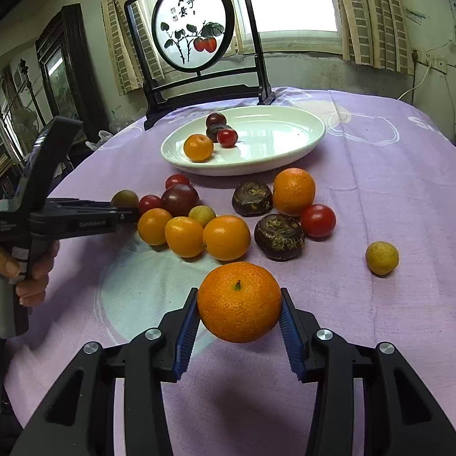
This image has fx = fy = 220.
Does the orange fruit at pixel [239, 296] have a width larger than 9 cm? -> No
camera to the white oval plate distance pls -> Approx. 32.1 cm
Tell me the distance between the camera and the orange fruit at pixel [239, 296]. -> Approx. 9.5 cm
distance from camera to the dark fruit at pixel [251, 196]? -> Approx. 21.0 cm
